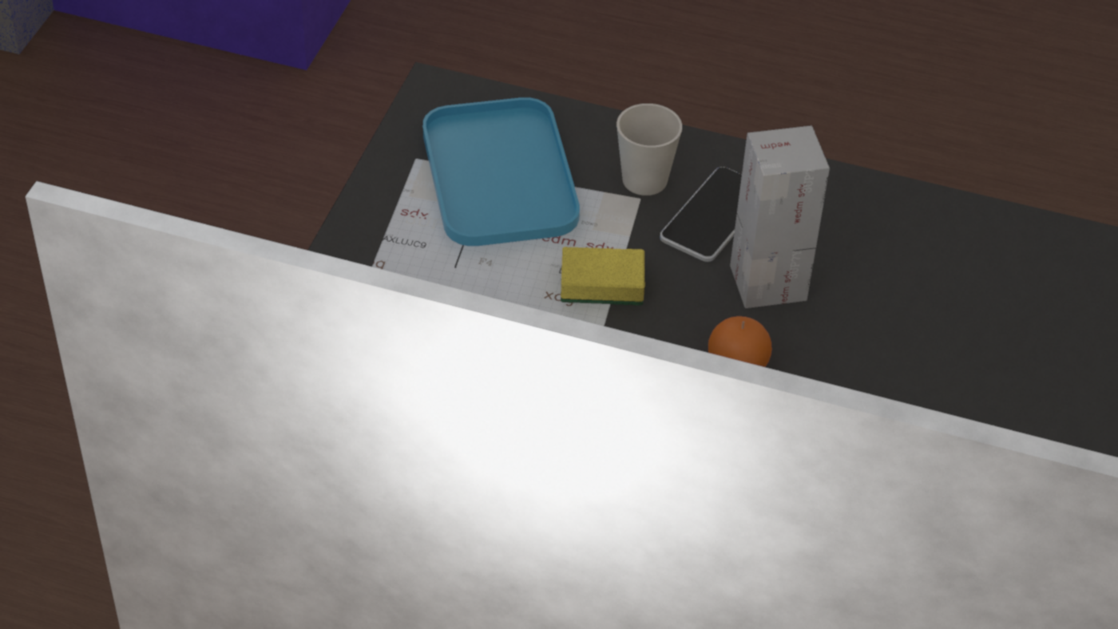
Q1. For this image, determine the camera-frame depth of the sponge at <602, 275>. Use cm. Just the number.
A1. 246

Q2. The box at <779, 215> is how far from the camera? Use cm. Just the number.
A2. 237

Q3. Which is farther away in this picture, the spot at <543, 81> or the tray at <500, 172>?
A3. spot at <543, 81>

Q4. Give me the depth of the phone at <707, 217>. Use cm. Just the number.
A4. 257

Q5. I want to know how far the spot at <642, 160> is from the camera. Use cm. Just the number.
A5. 255

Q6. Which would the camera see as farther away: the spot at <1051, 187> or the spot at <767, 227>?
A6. spot at <1051, 187>

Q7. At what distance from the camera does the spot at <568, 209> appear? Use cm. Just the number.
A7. 258

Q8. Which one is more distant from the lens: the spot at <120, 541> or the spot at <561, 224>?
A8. spot at <561, 224>

